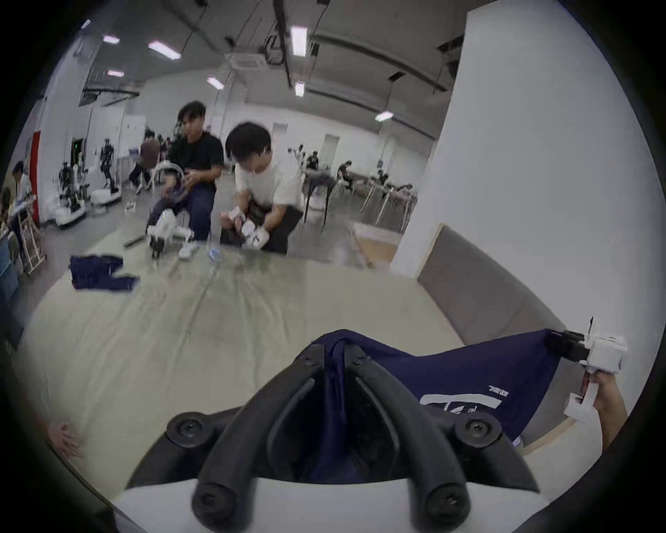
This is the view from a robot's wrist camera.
Query: closer one? the spot at pixel (495, 310) / the spot at pixel (430, 242)
Result: spot at pixel (495, 310)
Query: How do the spot at pixel (249, 256) and the spot at pixel (448, 179) compare, which is closer to the camera?
Result: spot at pixel (249, 256)
Query: Which has more distance from the camera: the spot at pixel (197, 269) or the spot at pixel (252, 113)?
Result: spot at pixel (252, 113)
Query: What's the straight distance from the spot at pixel (249, 256) over to the spot at pixel (430, 242) in millimetres? Leave out the unit.
Result: 1107
Query: Report the depth value at the spot at pixel (448, 247). [millimetres] Leave out the unit.
Result: 947
